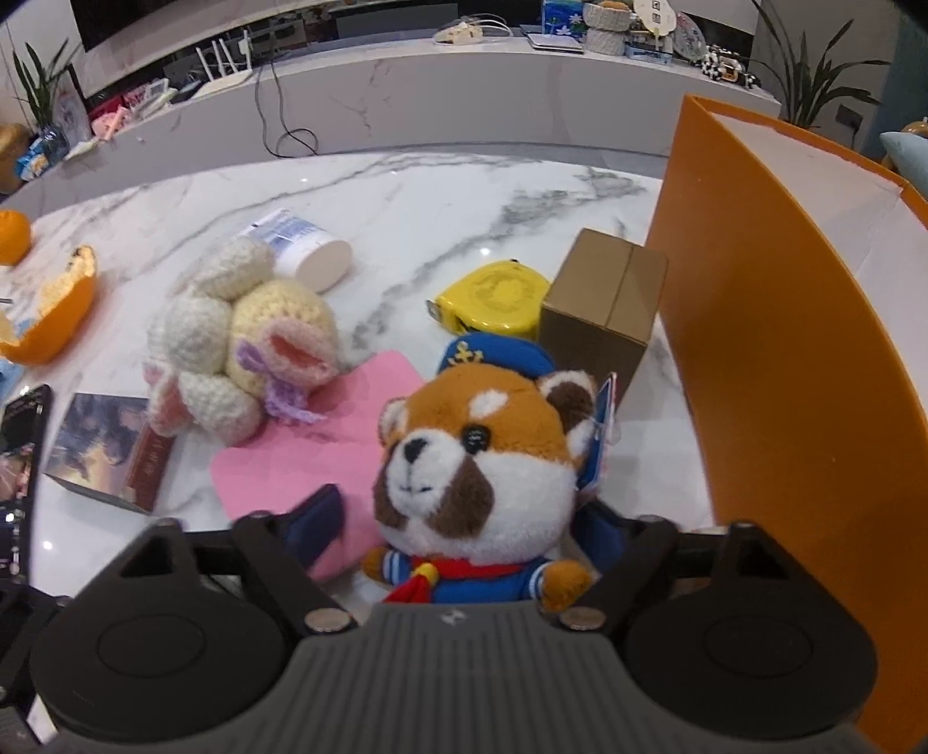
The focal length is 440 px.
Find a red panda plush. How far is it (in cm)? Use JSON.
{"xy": [485, 451], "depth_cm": 10.9}
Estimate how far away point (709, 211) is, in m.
0.156
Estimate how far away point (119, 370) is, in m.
0.226
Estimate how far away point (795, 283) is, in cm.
10.6
